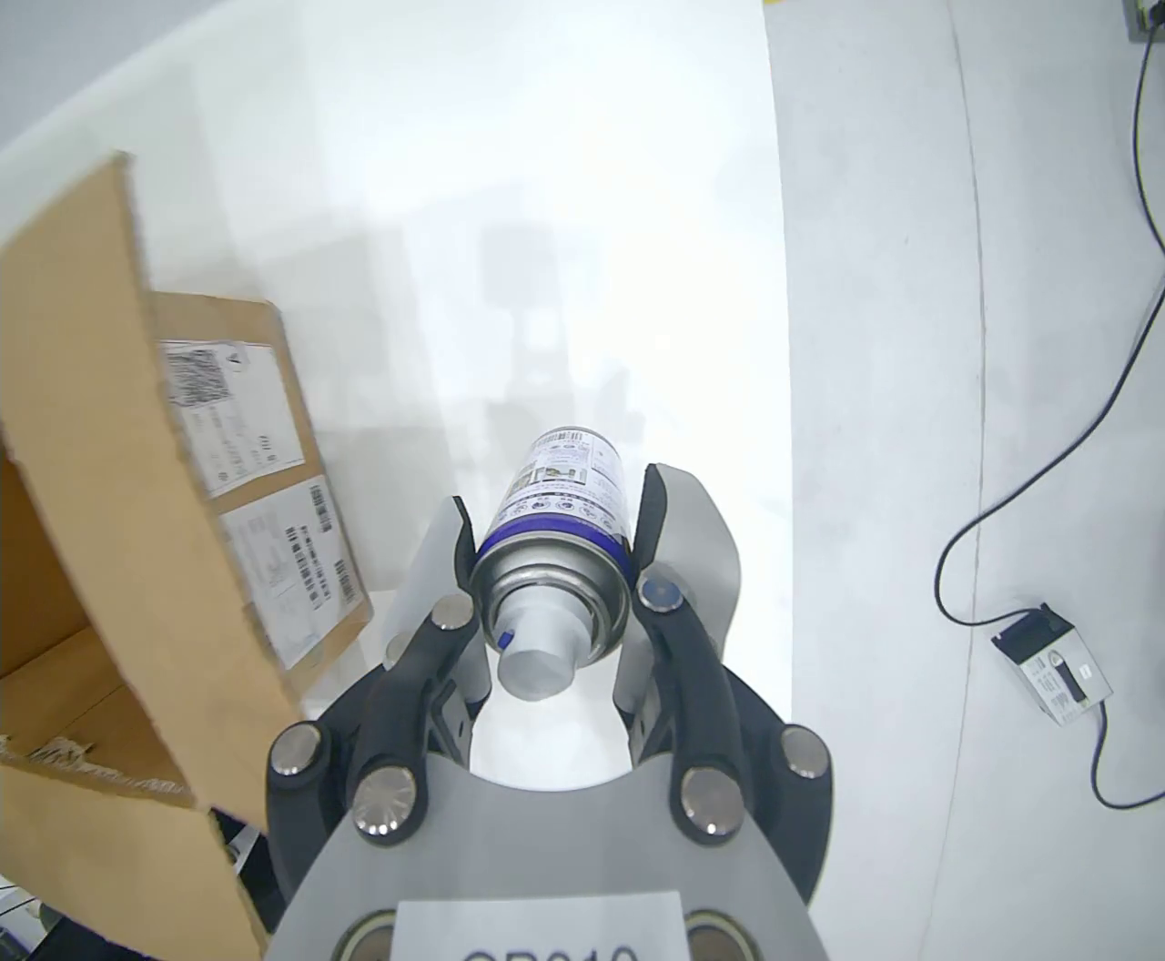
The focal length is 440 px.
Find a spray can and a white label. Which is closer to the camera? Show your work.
Spray can: pixel (552, 575), depth ~ 9.7 cm
White label: pixel (228, 399), depth ~ 22.5 cm
Comparison: 9.7 < 22.5
Answer: spray can
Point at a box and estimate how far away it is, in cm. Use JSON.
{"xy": [171, 659], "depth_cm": 17.2}
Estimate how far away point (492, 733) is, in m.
0.36
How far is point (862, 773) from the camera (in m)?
1.00
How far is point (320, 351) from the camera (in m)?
0.28
